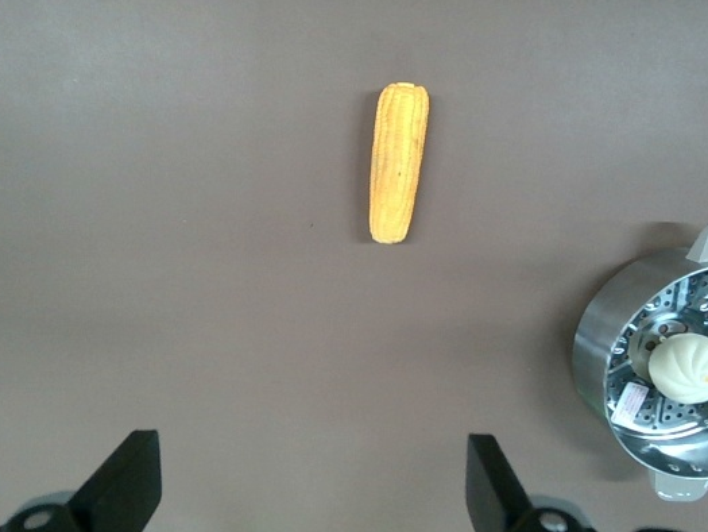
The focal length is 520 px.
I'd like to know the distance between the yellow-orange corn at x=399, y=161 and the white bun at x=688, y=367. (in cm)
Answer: I'd say 38.8 centimetres.
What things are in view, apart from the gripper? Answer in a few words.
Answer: Corn cob, steamer basket, white bun
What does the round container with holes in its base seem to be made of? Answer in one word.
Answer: Metal
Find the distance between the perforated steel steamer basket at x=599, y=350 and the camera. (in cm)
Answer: I'd say 54.6 centimetres.
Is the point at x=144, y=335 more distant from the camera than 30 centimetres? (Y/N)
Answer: Y
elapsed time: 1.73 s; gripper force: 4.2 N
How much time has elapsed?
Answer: The elapsed time is 1.73 s.
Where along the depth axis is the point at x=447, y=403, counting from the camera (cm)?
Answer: 61.8 centimetres or so.
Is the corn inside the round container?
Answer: No, the corn is lying on the grey surface outside the container.
